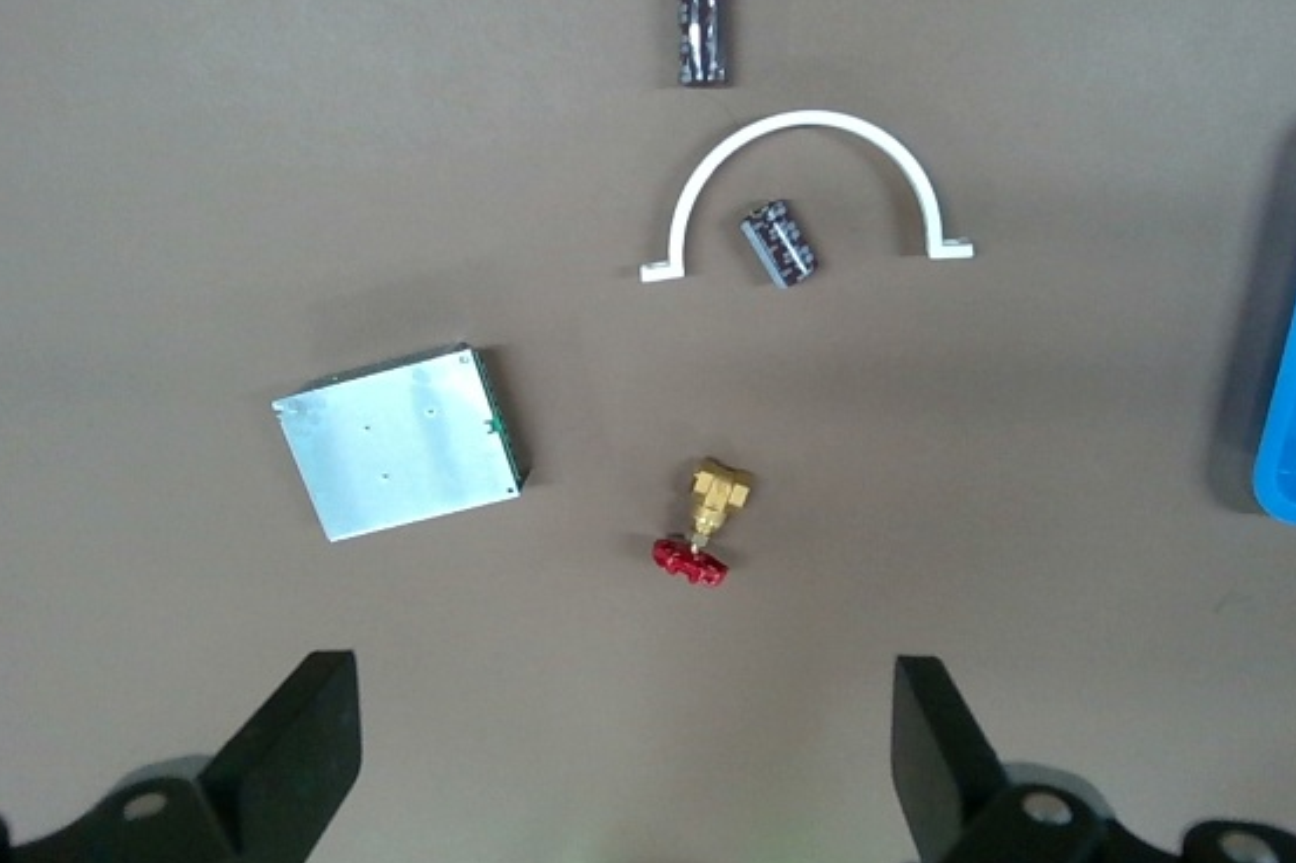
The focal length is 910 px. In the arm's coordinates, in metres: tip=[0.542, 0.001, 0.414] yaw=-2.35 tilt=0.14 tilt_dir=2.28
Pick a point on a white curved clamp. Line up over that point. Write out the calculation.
White curved clamp: pixel (802, 118)
Going straight down, the gripper lands at: (672, 310)
Error right in the image ≈ 0.078 m
Error up in the image ≈ 0.115 m
Image right, in the arm's axes = (cos(yaw), sin(yaw)) = (cos(-2.35), sin(-2.35)) = (-0.703, -0.711)
Image up, in the arm's axes = (-sin(yaw), cos(yaw)) = (0.711, -0.703)
Move = error right × image right + error up × image up = 0.078 × (-0.703, -0.711) + 0.115 × (0.711, -0.703) = (0.027, -0.136) m
New position = tip + move = (0.542, 0.001) + (0.027, -0.136) = (0.569, -0.135) m
Distance to move = √(0.027² + (-0.136)²) = 0.139 m
Already lined up (within 0.02 m)? 0.139 ≥ 0.02, so no
